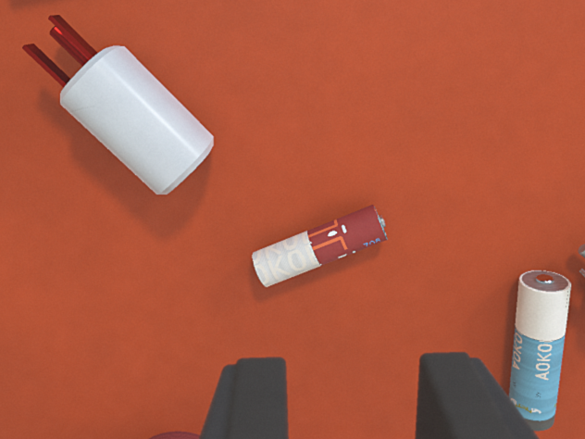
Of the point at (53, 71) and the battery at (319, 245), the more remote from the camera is the battery at (319, 245).
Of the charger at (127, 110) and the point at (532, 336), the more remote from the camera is the point at (532, 336).
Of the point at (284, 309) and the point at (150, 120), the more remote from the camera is the point at (284, 309).
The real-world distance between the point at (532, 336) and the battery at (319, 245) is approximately 9.1 centimeters.
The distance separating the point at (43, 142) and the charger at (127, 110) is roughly 5.3 centimeters.
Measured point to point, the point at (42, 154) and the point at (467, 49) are 15.8 centimeters apart.
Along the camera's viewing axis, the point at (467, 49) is 19.5 centimeters out.
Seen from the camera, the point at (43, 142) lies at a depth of 20.7 centimeters.
